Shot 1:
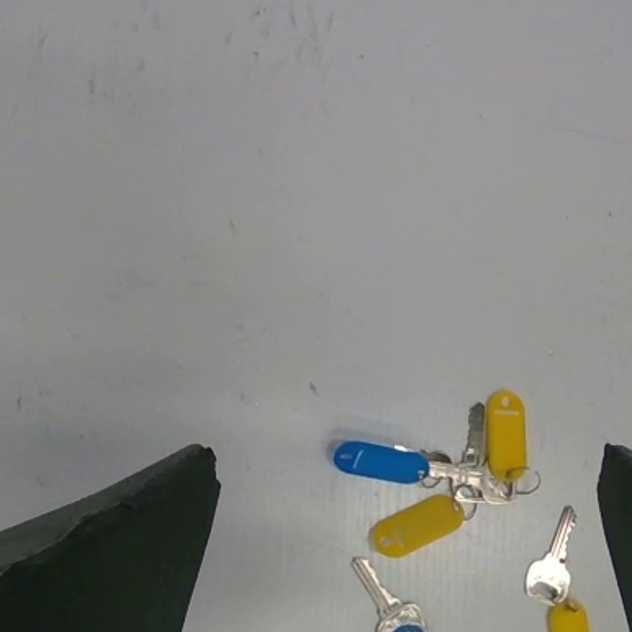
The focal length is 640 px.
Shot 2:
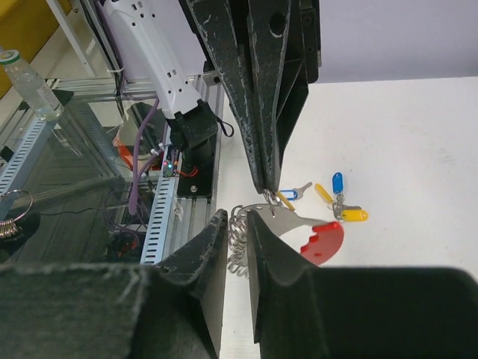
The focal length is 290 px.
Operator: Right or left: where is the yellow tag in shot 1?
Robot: right
